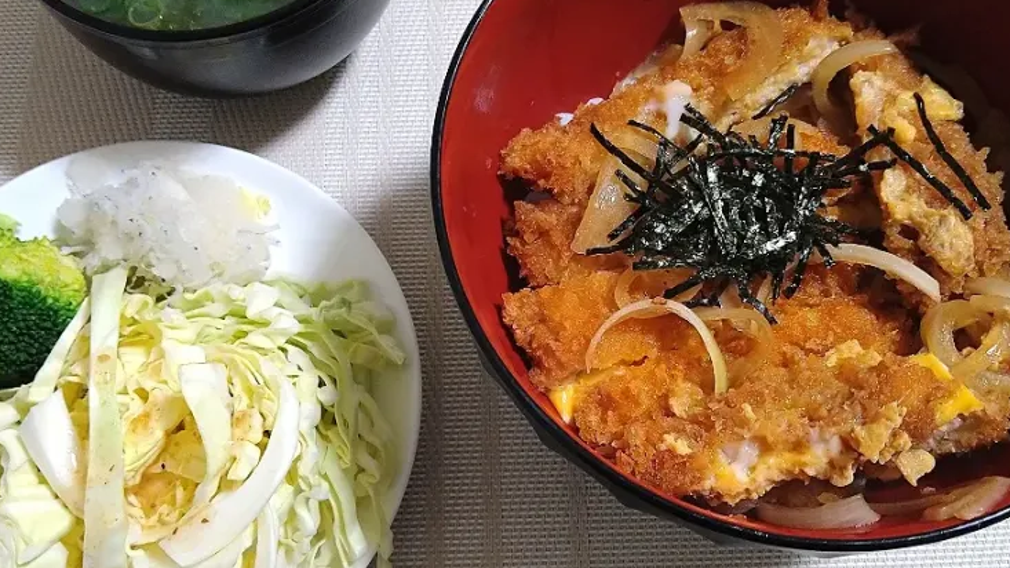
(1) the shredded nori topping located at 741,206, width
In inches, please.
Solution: roughly 1.7 inches
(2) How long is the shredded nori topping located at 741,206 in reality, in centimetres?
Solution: roughly 8.5 centimetres
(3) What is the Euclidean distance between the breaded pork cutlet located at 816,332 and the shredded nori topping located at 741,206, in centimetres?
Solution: roughly 3.3 centimetres
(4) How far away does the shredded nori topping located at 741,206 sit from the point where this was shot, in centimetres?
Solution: roughly 28.7 centimetres
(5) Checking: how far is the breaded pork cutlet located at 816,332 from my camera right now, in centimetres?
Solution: roughly 28.2 centimetres
